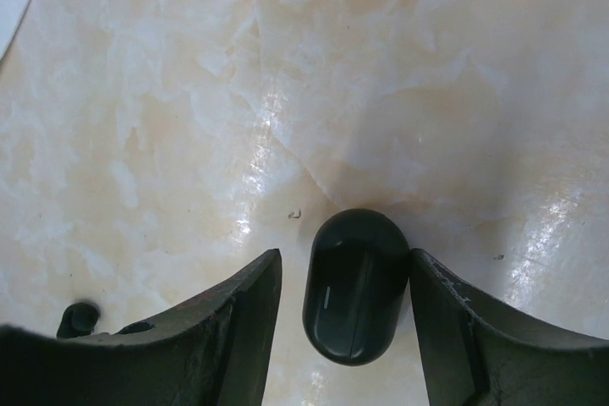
Input: will need to grip the smooth grey oval case, how wide is it
a: 20 millimeters
b: 37 millimeters
Output: b
Input: Looking at this picture, how long is the smooth grey oval case?
a: 41 millimeters
b: 62 millimeters
Output: b
